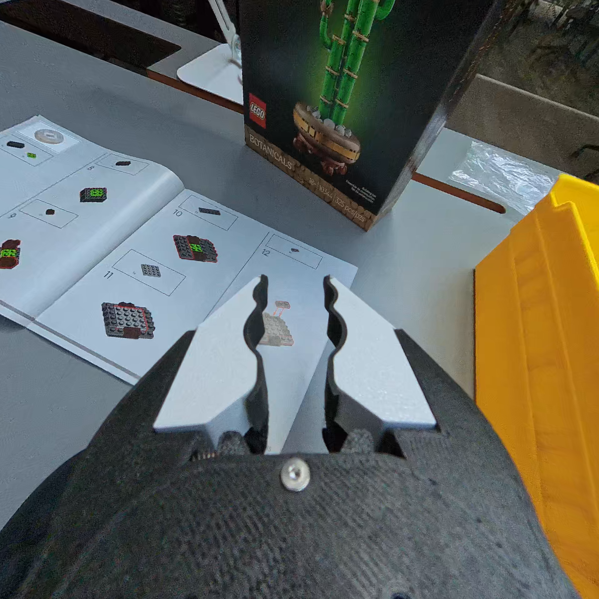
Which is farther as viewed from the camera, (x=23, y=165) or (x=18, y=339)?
(x=23, y=165)

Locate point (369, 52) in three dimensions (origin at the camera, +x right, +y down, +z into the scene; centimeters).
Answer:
(4.7, -16.8, 17.1)

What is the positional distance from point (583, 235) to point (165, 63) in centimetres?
53.2

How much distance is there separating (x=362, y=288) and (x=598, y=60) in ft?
18.55

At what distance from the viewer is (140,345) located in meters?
0.18

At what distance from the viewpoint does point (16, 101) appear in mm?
281

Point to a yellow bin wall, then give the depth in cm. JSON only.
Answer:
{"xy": [544, 340], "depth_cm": 15.9}

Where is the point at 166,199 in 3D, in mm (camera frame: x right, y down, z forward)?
(-130, -98, 245)

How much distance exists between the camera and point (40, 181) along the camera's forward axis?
0.771ft

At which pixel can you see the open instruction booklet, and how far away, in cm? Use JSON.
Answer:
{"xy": [136, 246], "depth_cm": 21.9}

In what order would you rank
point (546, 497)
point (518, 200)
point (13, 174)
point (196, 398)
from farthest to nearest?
point (518, 200)
point (13, 174)
point (546, 497)
point (196, 398)

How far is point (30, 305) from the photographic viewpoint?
17.7cm

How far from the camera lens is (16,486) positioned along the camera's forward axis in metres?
0.14

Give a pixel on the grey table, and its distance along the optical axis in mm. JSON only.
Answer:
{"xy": [405, 279], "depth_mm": 253}

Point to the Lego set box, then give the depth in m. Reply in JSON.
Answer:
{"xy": [343, 97], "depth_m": 0.200}

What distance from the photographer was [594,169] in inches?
84.97

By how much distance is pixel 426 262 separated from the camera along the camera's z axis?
268 millimetres

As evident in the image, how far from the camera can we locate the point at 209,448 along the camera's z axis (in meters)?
0.07

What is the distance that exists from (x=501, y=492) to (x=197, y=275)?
218 millimetres

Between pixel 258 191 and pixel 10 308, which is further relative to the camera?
pixel 258 191

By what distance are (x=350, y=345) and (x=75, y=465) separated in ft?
0.53
